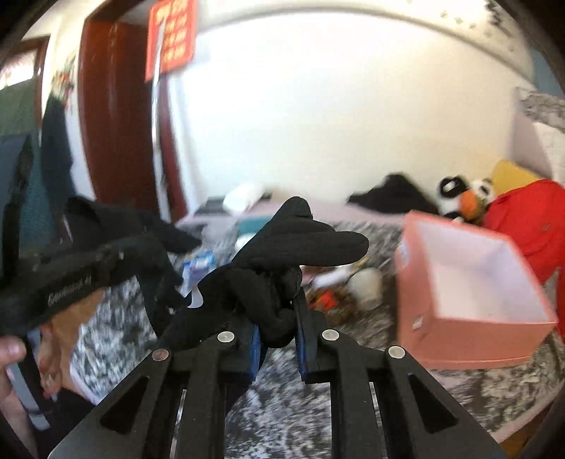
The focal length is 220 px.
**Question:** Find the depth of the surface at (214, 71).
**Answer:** 68.6 centimetres

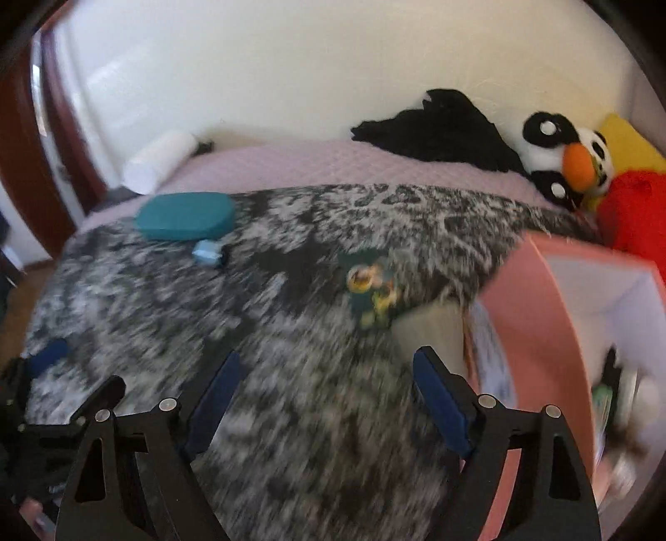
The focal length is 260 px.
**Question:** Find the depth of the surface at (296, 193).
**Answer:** 32.9 centimetres

